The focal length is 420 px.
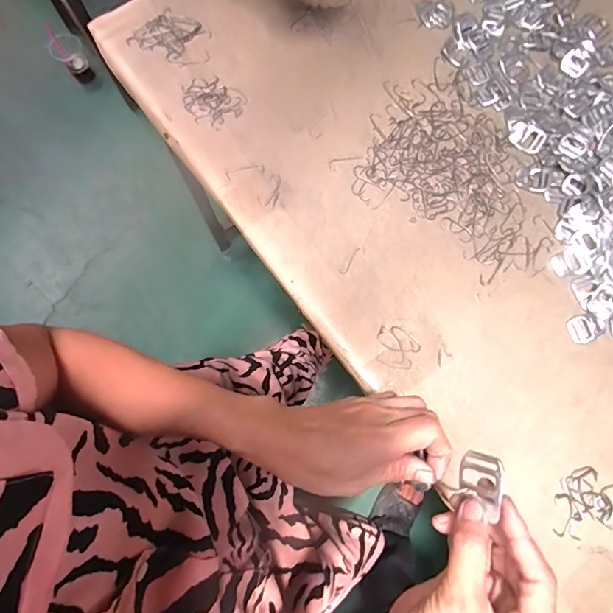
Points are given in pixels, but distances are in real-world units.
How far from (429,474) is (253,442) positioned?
0.392 ft

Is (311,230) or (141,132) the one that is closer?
(311,230)

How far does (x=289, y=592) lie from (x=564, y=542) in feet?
0.99

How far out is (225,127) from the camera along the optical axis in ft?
1.62

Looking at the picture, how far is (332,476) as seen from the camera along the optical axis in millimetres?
264

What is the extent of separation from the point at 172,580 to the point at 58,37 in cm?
154.7

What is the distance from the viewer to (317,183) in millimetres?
481

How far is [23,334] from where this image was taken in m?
0.31

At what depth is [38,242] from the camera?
1286mm

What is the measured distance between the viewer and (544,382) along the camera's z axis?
0.44 m

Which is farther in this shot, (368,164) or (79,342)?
(368,164)

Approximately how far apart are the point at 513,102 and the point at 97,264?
1159 mm

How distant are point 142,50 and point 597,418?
0.66 meters

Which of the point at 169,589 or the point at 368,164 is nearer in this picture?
the point at 169,589

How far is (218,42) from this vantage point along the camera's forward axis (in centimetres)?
51.4

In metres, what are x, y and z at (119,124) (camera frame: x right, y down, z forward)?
(-0.600, -0.583, 1.348)

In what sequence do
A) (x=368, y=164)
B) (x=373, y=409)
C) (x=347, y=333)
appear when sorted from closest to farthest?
(x=373, y=409) < (x=347, y=333) < (x=368, y=164)

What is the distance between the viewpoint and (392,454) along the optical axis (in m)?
0.27

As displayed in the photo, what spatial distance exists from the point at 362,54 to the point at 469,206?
236mm

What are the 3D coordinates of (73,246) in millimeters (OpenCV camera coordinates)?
(-696, -179, 1253)

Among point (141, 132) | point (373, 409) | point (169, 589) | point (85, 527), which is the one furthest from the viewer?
point (141, 132)

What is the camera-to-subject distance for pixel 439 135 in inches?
19.54

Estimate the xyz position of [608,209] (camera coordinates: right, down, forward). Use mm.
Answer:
(327, -105, 455)
